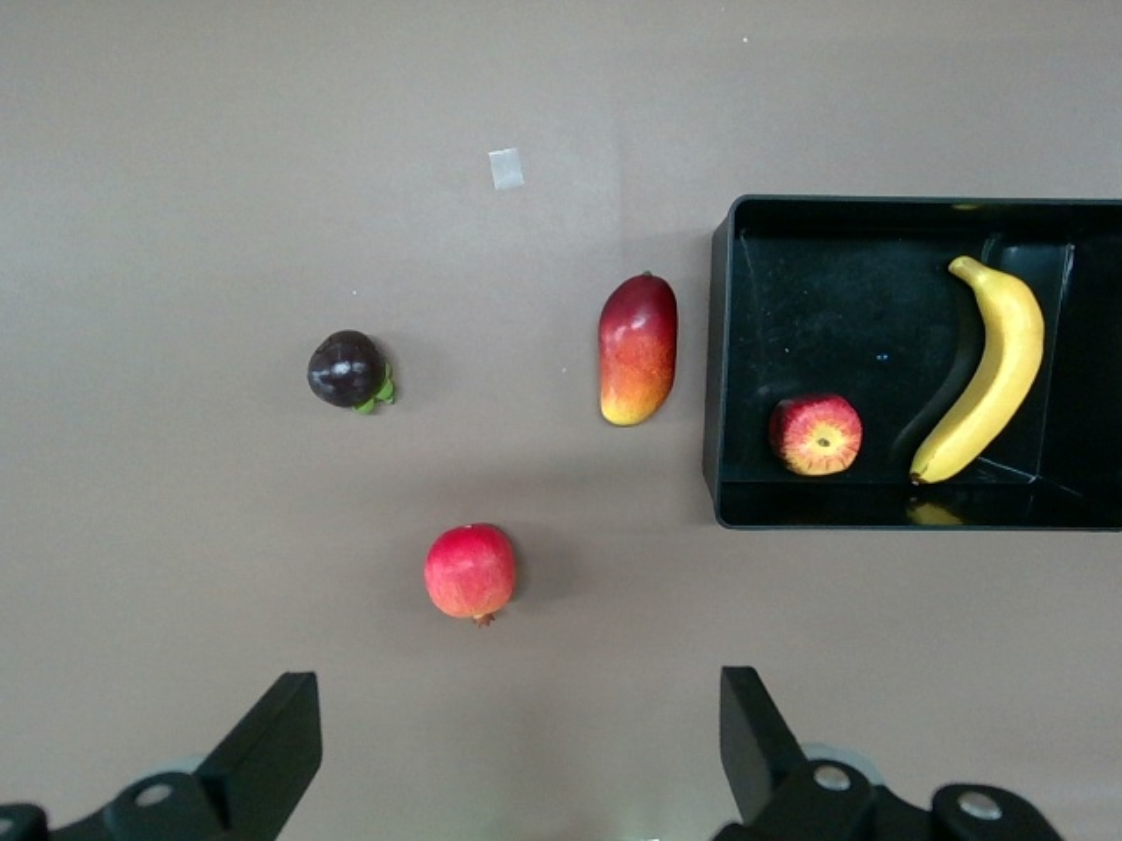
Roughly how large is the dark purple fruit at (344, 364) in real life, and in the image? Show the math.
Real size ≈ 6.8 cm
Edge pixels: (331, 336), (366, 413)
Size in pixels = sqrt((366 - 331)^2 + (413 - 336)^2) = 85 px
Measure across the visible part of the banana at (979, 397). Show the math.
Real size ≈ 15.8 cm
Edge pixels: (966, 465), (1003, 273)
Size in pixels = sqrt((1003 - 966)^2 + (465 - 273)^2) = 196 px
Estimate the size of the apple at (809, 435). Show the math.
Real size ≈ 6.9 cm
Edge pixels: (770, 435), (861, 435)
Size in pixels = 861 - 770 = 91 px
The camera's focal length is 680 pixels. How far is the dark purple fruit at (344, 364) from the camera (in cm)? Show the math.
Depth = focal length * real size / size in pixels = 680 * 6.8 / 85 = 54.4 cm
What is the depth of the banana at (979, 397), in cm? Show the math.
Depth = focal length * real size / size in pixels = 680 * 15.8 / 196 = 54.8 cm
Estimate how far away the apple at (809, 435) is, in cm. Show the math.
Depth = focal length * real size / size in pixels = 680 * 6.9 / 91 = 51.6 cm
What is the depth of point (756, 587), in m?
0.622
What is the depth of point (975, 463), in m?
0.598
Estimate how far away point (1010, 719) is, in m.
0.645
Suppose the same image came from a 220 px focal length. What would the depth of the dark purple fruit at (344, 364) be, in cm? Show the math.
Depth = focal length * real size / size in pixels = 220 * 6.8 / 85 = 17.6 cm
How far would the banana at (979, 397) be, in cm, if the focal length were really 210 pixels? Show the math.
Depth = focal length * real size / size in pixels = 210 * 15.8 / 196 = 16.9 cm
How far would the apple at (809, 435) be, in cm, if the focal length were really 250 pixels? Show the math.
Depth = focal length * real size / size in pixels = 250 * 6.9 / 91 = 19.0 cm
